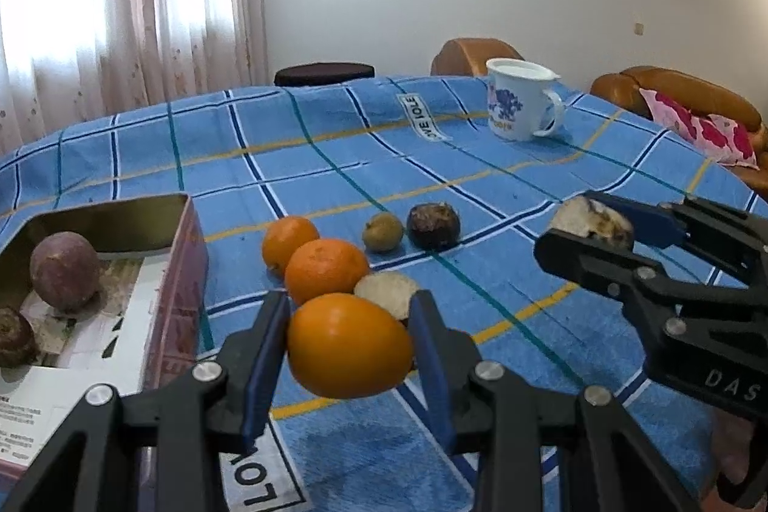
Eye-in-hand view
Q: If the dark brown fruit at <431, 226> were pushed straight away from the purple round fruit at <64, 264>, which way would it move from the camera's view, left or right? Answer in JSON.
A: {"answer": "right"}
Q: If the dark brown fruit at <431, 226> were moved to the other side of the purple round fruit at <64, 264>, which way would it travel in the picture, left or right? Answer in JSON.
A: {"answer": "left"}
